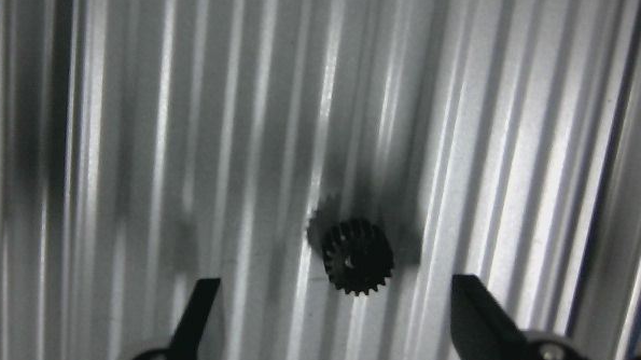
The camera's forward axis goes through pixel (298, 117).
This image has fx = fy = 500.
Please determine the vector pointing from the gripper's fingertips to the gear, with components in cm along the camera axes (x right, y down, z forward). (0.6, -1.6, -0.7)
